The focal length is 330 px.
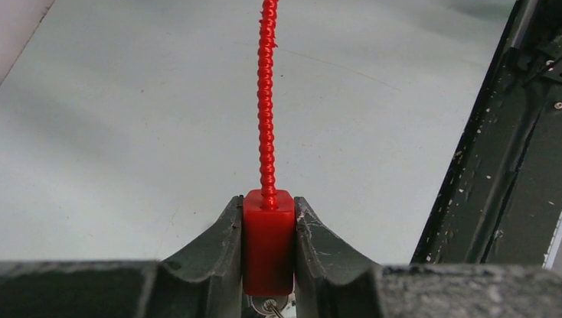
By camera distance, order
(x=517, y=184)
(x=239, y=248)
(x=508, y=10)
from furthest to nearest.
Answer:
(x=508, y=10)
(x=517, y=184)
(x=239, y=248)

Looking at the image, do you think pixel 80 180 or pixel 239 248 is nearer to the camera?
pixel 239 248

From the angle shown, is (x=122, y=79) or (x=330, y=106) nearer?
(x=330, y=106)

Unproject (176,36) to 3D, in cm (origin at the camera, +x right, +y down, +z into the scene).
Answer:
(-16.9, -19.8, 52.8)

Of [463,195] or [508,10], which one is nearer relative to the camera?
[463,195]

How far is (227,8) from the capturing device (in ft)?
1.730

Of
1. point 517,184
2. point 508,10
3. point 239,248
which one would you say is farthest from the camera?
point 508,10

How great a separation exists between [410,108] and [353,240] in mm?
196

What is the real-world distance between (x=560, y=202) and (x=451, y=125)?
0.154 m

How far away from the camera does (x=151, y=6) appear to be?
54.8cm

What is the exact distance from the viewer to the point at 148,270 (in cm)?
3.4

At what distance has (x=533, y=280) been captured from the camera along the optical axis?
34 millimetres

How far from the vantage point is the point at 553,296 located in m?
0.033

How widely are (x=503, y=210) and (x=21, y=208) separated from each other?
68.0 cm

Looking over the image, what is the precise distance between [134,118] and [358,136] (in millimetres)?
338

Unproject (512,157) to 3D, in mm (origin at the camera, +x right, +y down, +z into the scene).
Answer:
(296, -2, 422)

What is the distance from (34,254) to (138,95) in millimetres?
284

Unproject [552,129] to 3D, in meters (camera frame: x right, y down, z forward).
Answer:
(0.346, -0.038, 0.421)

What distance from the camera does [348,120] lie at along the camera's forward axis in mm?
462

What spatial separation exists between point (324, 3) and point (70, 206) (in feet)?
1.620

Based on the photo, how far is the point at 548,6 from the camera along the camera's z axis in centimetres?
44.2

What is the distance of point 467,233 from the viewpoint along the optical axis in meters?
0.408

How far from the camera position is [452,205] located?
418 mm
